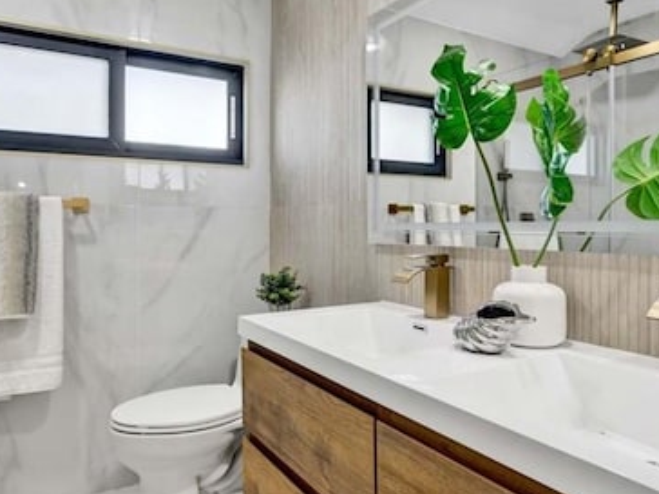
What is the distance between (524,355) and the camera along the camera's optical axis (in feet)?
3.28

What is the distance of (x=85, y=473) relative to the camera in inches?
76.5

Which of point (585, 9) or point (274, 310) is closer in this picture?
point (585, 9)

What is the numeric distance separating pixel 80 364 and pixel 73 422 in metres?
0.22

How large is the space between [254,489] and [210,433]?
43cm

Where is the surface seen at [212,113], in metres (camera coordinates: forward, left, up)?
(2.23, 0.54, 0.61)

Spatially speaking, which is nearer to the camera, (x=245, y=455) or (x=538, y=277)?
(x=538, y=277)

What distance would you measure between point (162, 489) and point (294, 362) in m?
0.91

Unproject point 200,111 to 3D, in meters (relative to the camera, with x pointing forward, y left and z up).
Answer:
(2.19, 0.59, 0.61)

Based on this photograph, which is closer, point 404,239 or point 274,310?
point 404,239

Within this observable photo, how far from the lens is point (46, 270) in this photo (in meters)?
1.76

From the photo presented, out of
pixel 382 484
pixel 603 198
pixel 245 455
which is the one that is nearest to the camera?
pixel 382 484

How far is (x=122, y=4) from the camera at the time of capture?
1.94 metres

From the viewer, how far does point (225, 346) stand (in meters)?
2.24

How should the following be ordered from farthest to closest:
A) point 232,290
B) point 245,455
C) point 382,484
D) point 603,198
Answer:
point 232,290 → point 245,455 → point 603,198 → point 382,484

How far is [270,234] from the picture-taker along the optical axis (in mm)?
2325

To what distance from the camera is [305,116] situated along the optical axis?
2.01 meters

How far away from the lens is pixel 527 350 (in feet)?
3.43

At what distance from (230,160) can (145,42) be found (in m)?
0.60

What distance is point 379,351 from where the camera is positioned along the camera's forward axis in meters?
1.44

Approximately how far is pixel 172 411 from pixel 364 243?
2.85 ft

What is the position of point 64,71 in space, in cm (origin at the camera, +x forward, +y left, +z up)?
(189, 106, 70)

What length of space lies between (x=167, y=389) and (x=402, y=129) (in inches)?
55.6
